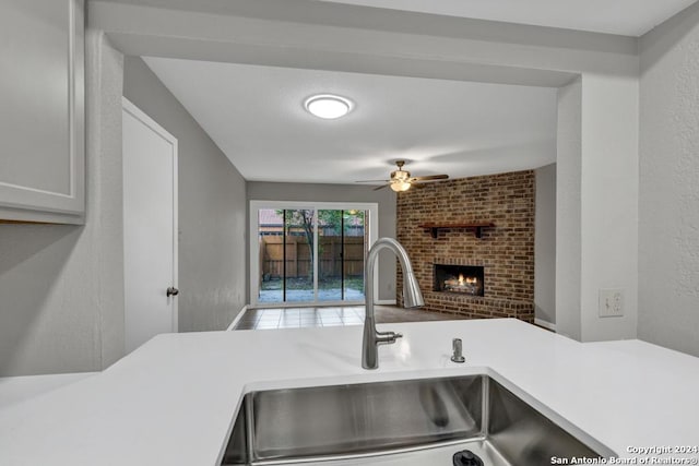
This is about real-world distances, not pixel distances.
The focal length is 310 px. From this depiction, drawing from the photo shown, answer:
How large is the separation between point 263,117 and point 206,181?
915 mm

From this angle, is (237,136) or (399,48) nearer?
(399,48)

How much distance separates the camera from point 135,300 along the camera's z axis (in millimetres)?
1717

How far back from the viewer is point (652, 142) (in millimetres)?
1226

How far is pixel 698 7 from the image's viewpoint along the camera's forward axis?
1.09 meters

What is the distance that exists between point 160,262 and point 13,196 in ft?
4.75

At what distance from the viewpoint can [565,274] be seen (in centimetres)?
133

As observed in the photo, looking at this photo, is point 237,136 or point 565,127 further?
point 237,136

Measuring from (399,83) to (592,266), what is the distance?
1628 mm

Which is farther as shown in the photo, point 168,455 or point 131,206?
point 131,206

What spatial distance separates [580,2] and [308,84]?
1550 millimetres

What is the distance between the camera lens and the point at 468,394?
978mm

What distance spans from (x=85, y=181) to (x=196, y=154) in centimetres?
193

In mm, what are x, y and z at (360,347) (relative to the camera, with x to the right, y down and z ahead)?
(43, 431, 1152)

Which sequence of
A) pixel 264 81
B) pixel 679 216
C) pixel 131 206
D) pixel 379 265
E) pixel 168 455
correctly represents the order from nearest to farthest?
1. pixel 168 455
2. pixel 679 216
3. pixel 131 206
4. pixel 264 81
5. pixel 379 265

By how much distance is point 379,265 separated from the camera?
246 inches

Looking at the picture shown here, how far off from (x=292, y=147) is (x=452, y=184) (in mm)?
3246

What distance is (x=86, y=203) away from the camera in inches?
38.5

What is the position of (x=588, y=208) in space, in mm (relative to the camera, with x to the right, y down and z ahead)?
(976, -98, 1255)

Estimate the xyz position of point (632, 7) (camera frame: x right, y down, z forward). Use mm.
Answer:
(1042, -831, 1128)

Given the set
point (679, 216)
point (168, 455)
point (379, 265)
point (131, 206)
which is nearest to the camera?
point (168, 455)

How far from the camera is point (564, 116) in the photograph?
4.39 ft

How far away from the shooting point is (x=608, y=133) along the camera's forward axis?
1268mm
